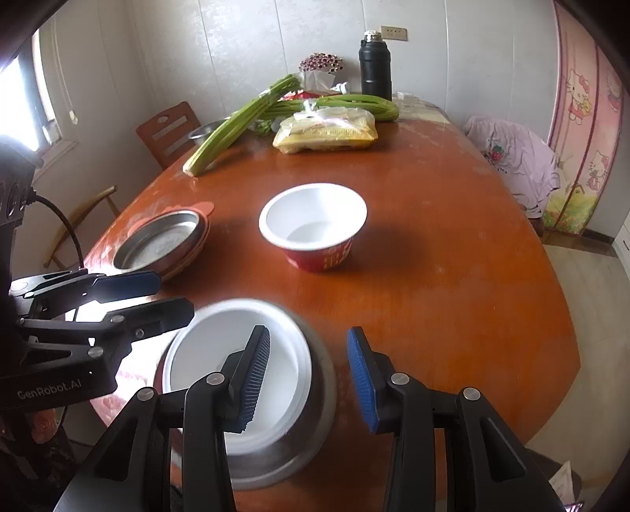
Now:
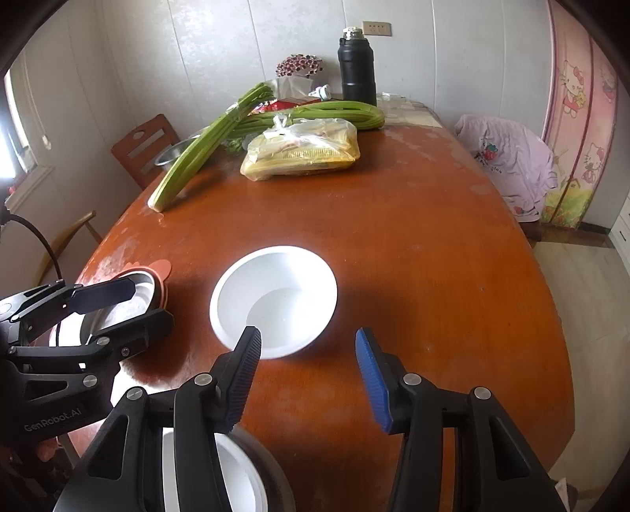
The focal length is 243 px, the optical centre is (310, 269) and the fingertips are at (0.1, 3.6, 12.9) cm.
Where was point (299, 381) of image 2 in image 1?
[331, 289]
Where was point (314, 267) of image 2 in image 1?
[346, 198]
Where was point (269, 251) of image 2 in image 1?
[309, 186]
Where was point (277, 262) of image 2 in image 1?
[315, 197]
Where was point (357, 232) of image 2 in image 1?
[376, 191]
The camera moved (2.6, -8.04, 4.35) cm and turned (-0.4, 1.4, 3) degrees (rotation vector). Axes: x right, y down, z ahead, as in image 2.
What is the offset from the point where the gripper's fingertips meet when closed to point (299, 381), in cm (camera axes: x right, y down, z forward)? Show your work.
In image 1: (331, 289)
Lens distortion: too large to triangulate
Depth: about 19.7 cm
Right of the camera: about -1.0 cm
Down from the camera: about 9.8 cm
Offset = (right, down, depth) - fingertips = (-1.0, 9.8, 19.7) - (0.1, 3.6, 12.9) = (-1.1, 6.2, 6.8) cm
Between the fingers? no
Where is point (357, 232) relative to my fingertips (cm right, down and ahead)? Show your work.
In image 1: (376, 191)
Lens distortion: too large to triangulate
Depth: about 30.4 cm
Right of the camera = (x - centre x) * depth / focal length = (357 - 310) * 30.4 / 243 = 5.9 cm
Down from the camera = (y - centre y) * depth / focal length = (232 - 269) * 30.4 / 243 = -4.6 cm
Offset = (right, down, depth) - fingertips = (5.9, -4.6, 30.4) - (0.1, 3.6, 12.9) = (5.8, -8.2, 17.5) cm
Between the fingers? no
